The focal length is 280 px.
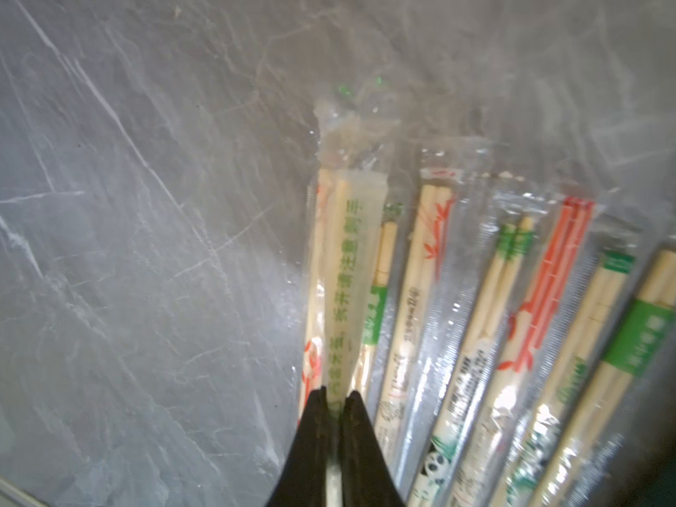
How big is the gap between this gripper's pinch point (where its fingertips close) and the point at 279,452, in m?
0.09

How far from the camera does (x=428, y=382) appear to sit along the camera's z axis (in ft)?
0.45

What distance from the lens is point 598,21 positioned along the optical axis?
98mm

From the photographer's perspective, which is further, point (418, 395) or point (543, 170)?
point (418, 395)

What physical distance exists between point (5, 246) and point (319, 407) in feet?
0.71

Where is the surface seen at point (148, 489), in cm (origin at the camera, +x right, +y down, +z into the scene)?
(-12.6, 14.7, 18.7)

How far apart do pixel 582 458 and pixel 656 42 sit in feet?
0.51

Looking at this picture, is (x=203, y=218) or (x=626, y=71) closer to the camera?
(x=626, y=71)

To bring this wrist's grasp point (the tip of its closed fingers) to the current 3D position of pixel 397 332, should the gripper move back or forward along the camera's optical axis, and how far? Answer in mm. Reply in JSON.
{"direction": "forward", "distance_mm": 38}

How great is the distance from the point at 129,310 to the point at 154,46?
0.13 meters

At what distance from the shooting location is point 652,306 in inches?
4.40

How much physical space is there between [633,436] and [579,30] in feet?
0.51

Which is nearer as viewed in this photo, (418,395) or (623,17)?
(623,17)

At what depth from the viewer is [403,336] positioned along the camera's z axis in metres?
0.13

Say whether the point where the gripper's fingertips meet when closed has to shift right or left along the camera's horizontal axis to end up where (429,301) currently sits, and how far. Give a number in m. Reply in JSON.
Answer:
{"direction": "right", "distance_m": 0.044}

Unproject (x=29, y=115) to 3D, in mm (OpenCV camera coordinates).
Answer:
(-163, -68, 142)

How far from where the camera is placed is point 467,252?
4.81 inches

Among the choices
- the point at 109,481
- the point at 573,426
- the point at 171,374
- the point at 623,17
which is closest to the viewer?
the point at 623,17

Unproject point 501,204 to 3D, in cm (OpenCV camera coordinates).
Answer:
(6.6, -1.9, 11.6)

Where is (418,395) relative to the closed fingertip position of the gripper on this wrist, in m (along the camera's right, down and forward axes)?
(0.042, 0.016, 0.044)

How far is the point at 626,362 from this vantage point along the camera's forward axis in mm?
117

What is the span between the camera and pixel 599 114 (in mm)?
104

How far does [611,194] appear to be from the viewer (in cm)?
10.9

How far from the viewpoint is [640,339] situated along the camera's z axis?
0.11 meters

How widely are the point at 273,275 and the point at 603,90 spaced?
0.15 m

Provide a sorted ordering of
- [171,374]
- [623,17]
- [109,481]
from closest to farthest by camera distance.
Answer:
[623,17] < [171,374] < [109,481]

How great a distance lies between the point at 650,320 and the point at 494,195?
73 millimetres
